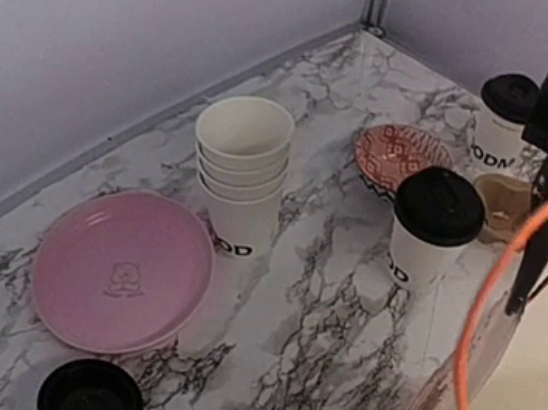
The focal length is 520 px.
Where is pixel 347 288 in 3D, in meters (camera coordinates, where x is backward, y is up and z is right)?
(-0.543, -0.088, 0.077)

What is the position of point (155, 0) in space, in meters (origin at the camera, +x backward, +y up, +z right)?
(-0.620, 0.257, -0.155)

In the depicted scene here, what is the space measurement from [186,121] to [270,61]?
0.190 meters

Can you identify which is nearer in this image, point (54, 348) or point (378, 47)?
point (54, 348)

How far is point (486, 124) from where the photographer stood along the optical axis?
61.6 centimetres

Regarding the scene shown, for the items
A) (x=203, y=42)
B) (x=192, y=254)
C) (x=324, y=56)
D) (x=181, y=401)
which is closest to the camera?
(x=181, y=401)

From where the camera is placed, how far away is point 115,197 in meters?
0.580

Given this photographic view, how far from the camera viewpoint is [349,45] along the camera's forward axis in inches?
33.82

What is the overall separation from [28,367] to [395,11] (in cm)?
83.6

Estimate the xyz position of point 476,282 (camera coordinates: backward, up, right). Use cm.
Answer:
(-54.9, -8.6, 22.5)

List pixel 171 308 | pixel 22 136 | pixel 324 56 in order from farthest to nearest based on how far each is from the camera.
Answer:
pixel 324 56 → pixel 22 136 → pixel 171 308

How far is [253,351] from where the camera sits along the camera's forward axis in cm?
49.3

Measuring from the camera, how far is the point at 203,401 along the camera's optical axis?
459 mm

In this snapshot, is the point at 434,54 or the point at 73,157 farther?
the point at 434,54

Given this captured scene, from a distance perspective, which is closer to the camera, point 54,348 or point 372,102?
point 54,348

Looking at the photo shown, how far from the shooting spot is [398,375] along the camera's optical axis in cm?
47.7

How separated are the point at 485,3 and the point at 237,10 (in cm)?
40.3

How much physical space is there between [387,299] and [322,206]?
0.467 feet

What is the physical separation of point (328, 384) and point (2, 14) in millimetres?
508

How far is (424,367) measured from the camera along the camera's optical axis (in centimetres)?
48.2

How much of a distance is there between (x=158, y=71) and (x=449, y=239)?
1.493 feet

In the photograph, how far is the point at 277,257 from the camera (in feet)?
1.862

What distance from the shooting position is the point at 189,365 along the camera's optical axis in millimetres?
482
